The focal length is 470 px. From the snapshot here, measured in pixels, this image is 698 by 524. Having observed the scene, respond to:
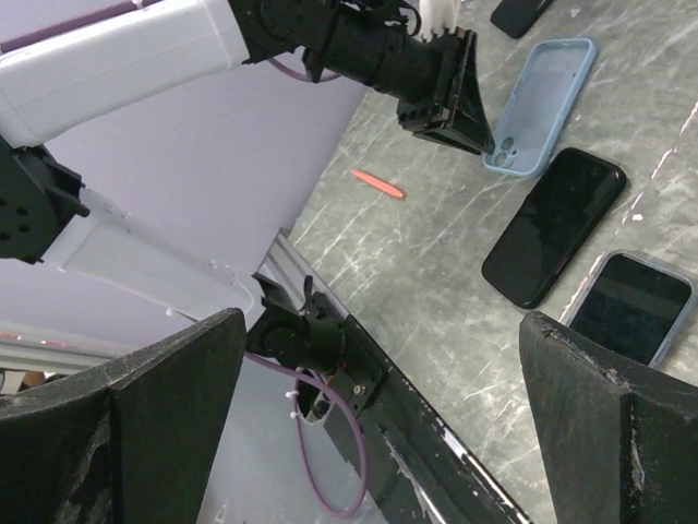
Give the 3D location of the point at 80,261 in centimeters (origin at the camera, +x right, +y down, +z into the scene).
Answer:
(-21.9, -0.1, 41.1)

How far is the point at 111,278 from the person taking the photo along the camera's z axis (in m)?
0.43

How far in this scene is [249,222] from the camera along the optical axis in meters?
0.82

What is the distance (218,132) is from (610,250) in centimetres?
57.3

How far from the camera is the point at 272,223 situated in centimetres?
83.7

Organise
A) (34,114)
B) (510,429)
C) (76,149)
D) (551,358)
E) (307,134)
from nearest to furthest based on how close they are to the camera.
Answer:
(551,358), (34,114), (510,429), (76,149), (307,134)

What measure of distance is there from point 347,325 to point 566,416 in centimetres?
52.3

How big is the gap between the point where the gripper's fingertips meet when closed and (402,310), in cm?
41.3

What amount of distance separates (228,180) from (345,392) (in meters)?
0.39

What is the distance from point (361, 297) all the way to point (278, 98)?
1.130 ft

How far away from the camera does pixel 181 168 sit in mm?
735

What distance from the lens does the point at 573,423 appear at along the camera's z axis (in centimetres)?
9.8

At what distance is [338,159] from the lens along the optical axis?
2.546 ft

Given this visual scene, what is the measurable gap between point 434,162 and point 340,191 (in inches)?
7.61

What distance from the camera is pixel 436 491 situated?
44.3 cm

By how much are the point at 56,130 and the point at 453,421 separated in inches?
16.30

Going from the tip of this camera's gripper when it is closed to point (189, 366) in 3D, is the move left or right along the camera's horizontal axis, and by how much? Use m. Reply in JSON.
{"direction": "left", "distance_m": 0.047}

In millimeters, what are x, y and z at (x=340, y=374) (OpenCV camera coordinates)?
(-9, 140, 593)

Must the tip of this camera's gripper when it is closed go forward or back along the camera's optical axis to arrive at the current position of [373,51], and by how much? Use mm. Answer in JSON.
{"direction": "forward", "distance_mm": 262}

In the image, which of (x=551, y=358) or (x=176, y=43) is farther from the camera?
(x=176, y=43)

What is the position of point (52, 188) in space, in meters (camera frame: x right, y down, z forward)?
(-0.223, -0.056, 0.381)

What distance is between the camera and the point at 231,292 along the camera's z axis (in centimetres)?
49.5

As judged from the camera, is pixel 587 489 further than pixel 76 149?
No

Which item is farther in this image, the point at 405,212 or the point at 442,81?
the point at 405,212

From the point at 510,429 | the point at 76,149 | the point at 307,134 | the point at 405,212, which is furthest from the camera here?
the point at 307,134

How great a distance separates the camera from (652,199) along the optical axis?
36.5cm

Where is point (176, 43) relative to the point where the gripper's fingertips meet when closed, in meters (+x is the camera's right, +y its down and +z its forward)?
(-0.137, -0.179, 0.211)
